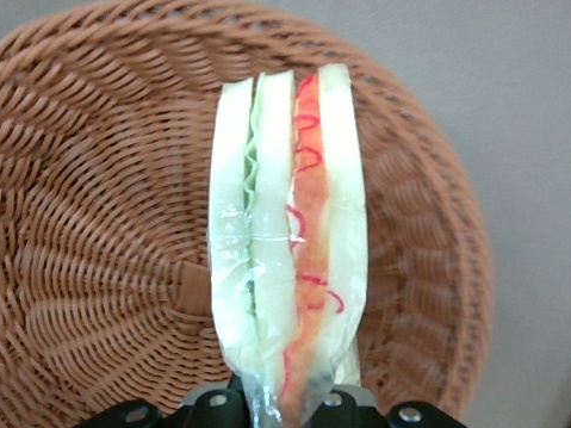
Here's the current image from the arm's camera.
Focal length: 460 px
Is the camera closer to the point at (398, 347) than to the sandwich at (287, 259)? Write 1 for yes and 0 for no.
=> 0
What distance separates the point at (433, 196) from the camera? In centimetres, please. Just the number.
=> 21.2
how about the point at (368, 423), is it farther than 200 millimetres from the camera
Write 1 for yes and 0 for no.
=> 0
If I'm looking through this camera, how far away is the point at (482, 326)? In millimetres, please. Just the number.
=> 218
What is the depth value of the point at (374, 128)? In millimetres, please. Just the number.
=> 217
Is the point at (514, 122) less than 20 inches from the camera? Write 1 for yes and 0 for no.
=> 1
